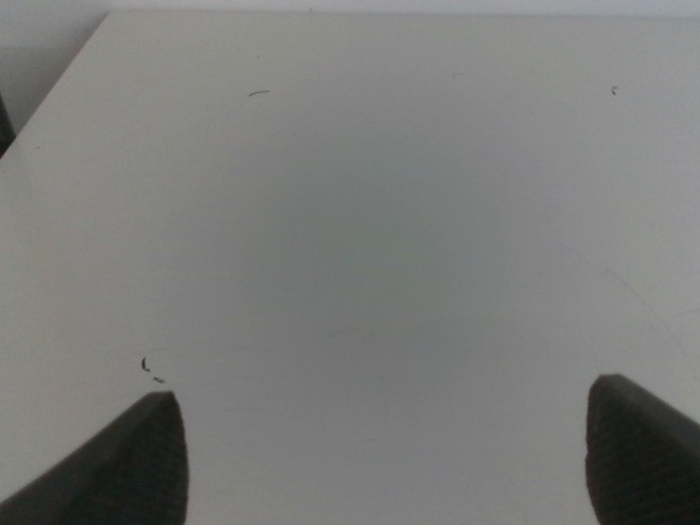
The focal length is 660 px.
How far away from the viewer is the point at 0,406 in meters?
0.265

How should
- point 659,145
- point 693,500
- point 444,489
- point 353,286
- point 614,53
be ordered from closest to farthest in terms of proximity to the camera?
1. point 693,500
2. point 444,489
3. point 353,286
4. point 659,145
5. point 614,53

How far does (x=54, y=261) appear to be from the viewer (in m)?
0.331

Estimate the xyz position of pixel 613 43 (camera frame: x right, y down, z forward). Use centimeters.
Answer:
(21.8, -18.2, 54.3)

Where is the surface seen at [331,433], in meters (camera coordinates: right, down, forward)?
(-0.007, 0.066, 0.253)

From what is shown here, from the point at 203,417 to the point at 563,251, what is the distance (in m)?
0.194

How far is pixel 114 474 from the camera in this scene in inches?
3.59

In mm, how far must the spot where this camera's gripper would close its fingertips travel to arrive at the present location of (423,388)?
153

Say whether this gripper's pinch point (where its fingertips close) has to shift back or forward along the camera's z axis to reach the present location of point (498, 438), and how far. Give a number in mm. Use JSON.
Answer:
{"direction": "forward", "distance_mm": 131}

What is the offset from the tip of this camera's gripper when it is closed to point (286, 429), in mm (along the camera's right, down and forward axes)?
(-32, 33, 135)

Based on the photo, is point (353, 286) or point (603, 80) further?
point (603, 80)

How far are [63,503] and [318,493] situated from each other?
6.42 inches

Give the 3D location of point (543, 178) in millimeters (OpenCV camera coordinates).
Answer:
(114, -49, 386)

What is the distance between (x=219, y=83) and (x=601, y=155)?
26.9 cm

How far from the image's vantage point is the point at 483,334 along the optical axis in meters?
0.291

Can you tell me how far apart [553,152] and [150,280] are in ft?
0.825

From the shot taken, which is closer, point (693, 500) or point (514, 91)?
point (693, 500)

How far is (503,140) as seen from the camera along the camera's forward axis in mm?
420

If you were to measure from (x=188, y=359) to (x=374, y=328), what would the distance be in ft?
0.265

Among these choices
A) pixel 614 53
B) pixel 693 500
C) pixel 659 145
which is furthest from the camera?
pixel 614 53

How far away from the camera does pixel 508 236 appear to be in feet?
1.129

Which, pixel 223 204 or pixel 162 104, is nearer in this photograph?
pixel 223 204

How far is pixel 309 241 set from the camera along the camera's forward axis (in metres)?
0.342

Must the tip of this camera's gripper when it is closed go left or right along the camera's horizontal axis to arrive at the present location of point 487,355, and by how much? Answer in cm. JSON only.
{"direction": "right", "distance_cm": 5.2}

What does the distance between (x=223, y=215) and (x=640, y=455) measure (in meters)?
0.291

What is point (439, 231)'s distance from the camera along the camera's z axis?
349 millimetres

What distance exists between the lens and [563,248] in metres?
0.337
